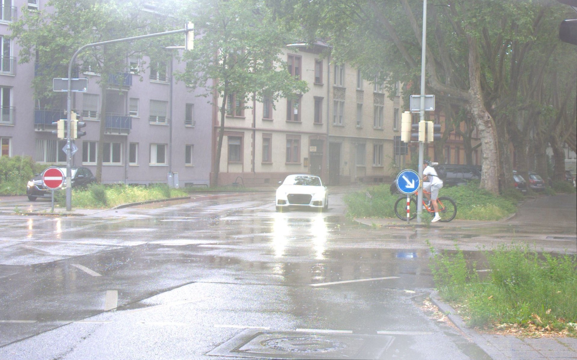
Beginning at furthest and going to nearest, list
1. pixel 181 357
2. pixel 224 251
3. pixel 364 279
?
1. pixel 364 279
2. pixel 224 251
3. pixel 181 357

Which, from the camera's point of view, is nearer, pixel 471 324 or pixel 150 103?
pixel 471 324

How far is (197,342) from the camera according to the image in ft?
27.9

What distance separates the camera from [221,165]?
73.1 m

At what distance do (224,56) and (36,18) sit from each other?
15.1 m

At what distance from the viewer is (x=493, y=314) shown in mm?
9422

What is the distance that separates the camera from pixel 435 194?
1204 inches

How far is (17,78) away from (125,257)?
29.3 metres

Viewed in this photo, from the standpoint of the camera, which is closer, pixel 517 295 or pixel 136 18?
pixel 517 295

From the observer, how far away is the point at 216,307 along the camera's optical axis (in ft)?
34.4

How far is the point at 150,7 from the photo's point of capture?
175ft

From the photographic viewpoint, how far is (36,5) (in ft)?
189

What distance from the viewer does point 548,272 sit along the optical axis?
11764 mm

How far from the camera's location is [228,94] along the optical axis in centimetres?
7341

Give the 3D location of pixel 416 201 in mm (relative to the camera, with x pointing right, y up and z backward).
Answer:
(3504, -665, -27672)

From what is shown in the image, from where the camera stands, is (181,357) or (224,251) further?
(224,251)

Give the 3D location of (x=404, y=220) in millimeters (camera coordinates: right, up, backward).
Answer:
(3156, -1177, -27642)

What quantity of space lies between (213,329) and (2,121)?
4909 centimetres

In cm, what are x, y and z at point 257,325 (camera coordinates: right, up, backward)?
(-27, -137, -946)

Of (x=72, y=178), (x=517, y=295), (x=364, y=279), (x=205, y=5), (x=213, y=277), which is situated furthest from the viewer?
(x=205, y=5)

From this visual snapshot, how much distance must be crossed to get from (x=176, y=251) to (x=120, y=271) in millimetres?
14155

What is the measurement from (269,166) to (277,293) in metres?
66.8

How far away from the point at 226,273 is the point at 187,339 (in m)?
4.79
